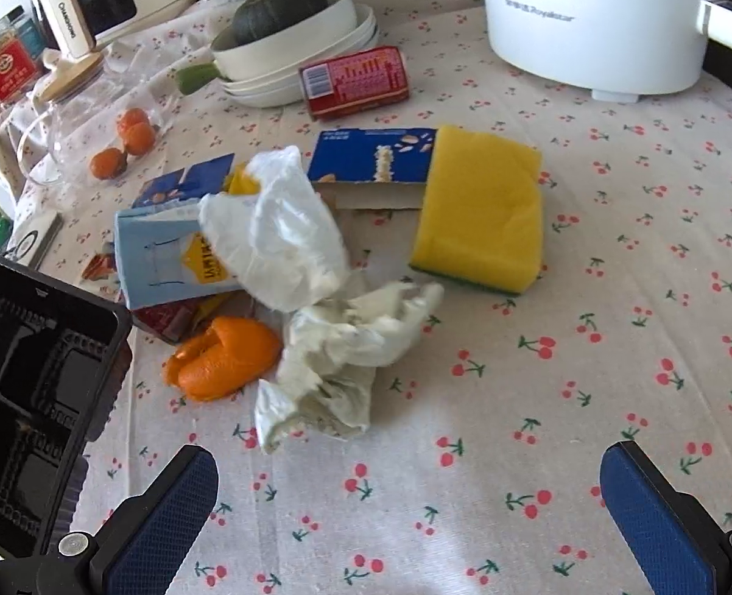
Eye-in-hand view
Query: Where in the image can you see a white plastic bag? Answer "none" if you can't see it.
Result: x=283, y=229
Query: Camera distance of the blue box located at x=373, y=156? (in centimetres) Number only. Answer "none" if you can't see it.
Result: 27.5
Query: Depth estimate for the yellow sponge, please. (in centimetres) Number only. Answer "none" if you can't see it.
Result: 21.1
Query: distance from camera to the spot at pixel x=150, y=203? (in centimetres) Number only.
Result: 32.7
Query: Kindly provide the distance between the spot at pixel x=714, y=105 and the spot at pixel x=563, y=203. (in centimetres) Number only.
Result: 22.3
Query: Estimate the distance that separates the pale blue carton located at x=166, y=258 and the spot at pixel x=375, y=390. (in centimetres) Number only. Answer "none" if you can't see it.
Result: 12.1
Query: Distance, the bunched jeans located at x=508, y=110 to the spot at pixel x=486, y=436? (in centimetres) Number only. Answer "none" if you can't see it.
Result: none
